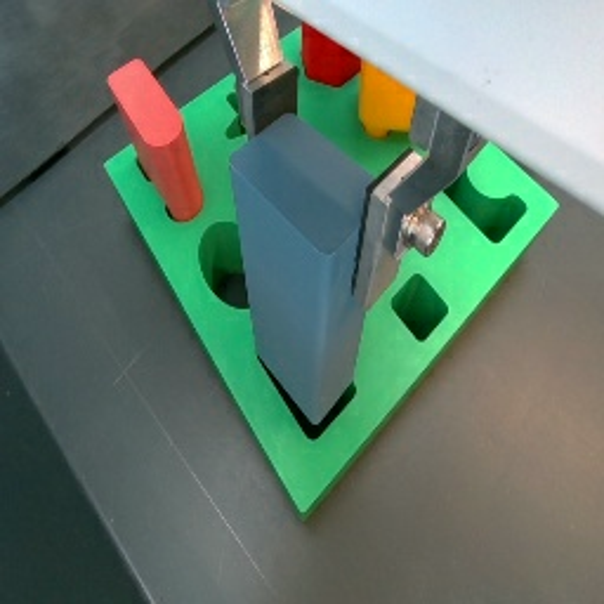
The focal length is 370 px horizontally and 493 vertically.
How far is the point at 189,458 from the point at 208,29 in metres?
0.342

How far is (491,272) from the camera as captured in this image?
23.1 centimetres

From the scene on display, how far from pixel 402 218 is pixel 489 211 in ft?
0.650

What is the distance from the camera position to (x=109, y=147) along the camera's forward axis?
0.344 metres

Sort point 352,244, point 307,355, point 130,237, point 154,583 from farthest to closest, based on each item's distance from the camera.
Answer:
point 130,237 > point 154,583 > point 307,355 > point 352,244

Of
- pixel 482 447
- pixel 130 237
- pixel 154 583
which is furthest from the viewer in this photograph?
pixel 130 237

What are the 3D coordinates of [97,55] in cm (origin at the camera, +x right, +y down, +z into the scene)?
(-18.5, -17.6, 34.3)

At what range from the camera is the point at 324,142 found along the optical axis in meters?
0.131

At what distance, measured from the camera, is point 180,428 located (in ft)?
0.821

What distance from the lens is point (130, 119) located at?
212 millimetres

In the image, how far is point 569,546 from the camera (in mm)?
221

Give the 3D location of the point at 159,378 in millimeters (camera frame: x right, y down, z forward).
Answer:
(-97, 40, 263)

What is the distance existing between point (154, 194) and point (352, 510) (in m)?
0.206

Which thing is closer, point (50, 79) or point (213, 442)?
point (213, 442)

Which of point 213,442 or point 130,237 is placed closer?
point 213,442

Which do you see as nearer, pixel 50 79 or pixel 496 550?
pixel 496 550

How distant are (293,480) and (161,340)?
0.137 m

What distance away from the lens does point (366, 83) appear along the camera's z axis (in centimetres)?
24.2

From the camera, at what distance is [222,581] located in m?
0.218

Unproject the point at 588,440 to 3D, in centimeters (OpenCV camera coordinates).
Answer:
(19.4, 6.7, 24.2)

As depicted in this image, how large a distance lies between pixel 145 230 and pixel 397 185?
194mm

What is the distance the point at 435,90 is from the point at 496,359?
24.1 cm

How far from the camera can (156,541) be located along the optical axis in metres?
0.226
